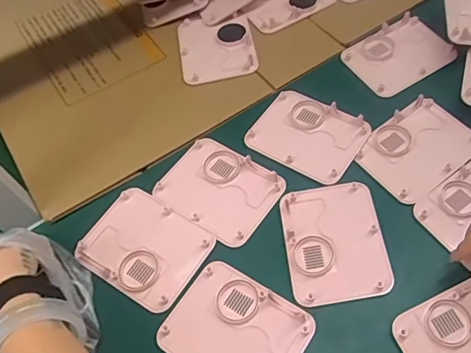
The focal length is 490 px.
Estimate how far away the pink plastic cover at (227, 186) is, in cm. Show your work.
Edge pixels: (179, 160), (264, 218)
Physical size ~ 11.4 cm
Size in pixels = sqrt((264 - 179)**2 + (218 - 160)**2) = 103 px
Distance from the camera = focal length * physical size / size in pixels = 490 * 11.4 / 103 = 54.2 cm
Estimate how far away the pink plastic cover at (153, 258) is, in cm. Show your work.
Edge pixels: (100, 217), (190, 280)
Physical size ~ 11.3 cm
Size in pixels = sqrt((190 - 100)**2 + (280 - 217)**2) = 110 px
Distance from the camera = focal length * physical size / size in pixels = 490 * 11.3 / 110 = 50.3 cm
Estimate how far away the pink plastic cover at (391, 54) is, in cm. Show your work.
Edge pixels: (340, 57), (457, 54)
Physical size ~ 15.0 cm
Size in pixels = sqrt((457 - 340)**2 + (57 - 54)**2) = 117 px
Distance from the camera = focal length * physical size / size in pixels = 490 * 15.0 / 117 = 62.8 cm
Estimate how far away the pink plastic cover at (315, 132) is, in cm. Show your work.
Edge pixels: (263, 113), (354, 158)
Physical size ~ 11.8 cm
Size in pixels = sqrt((354 - 263)**2 + (158 - 113)**2) = 102 px
Distance from the camera = focal length * physical size / size in pixels = 490 * 11.8 / 102 = 56.7 cm
